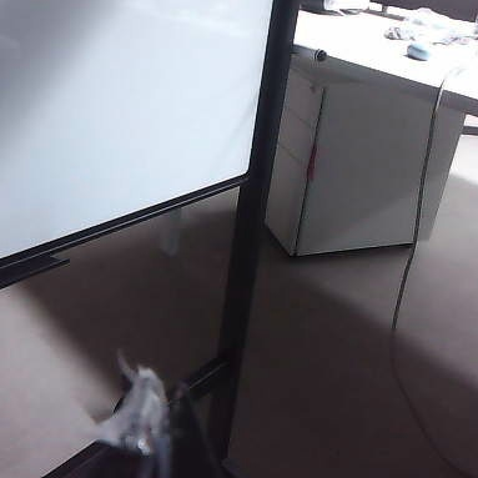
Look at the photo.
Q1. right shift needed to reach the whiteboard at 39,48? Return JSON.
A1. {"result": false}

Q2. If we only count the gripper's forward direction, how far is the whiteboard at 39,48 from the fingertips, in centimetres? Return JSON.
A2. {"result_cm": 40.7}

